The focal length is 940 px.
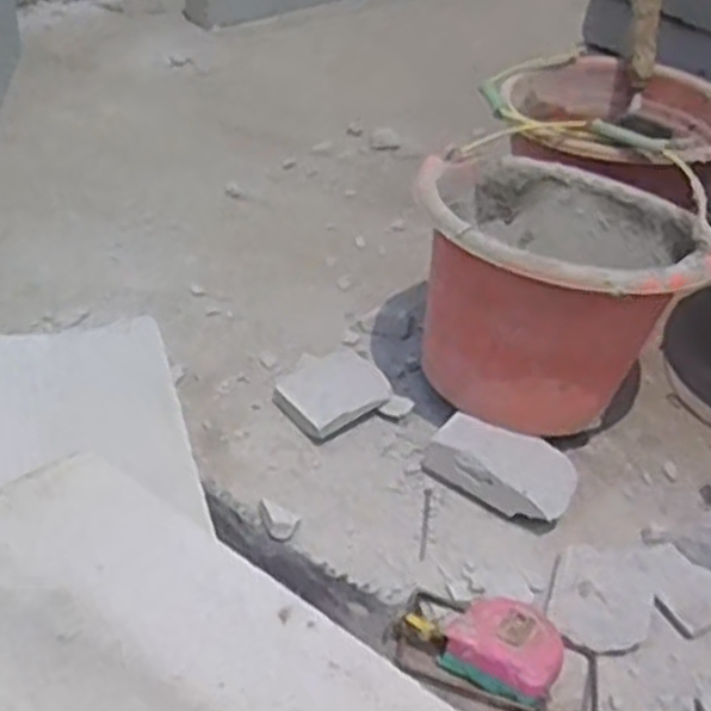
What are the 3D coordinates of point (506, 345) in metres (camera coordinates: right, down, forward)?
(0.134, -0.010, 0.850)

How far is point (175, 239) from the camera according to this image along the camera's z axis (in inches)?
44.51

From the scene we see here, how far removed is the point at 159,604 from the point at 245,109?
1008 millimetres

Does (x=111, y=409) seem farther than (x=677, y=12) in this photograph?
No

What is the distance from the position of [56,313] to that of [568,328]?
546mm

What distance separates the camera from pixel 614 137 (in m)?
1.005

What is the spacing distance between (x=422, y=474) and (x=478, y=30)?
105.1 cm

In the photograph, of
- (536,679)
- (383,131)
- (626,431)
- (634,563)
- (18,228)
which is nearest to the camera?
(536,679)

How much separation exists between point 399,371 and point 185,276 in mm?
282

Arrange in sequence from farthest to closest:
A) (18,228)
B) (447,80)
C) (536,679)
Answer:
(447,80) > (18,228) > (536,679)

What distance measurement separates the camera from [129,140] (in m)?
1.320

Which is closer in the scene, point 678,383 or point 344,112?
point 678,383

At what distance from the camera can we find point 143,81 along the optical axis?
1.469m

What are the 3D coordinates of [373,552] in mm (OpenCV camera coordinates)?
(15, 169, 821)

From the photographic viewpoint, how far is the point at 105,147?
4.263 feet

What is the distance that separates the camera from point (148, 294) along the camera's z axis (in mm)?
1053

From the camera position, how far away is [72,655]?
49.6 centimetres

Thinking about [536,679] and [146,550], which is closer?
[146,550]

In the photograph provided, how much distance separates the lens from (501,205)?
98.9 centimetres

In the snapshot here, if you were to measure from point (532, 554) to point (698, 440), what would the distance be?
0.808 ft

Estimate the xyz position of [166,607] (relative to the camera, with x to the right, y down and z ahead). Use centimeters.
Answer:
(-11.1, 14.7, 54.9)

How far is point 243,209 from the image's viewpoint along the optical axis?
1.211 m

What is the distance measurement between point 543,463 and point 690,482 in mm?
155
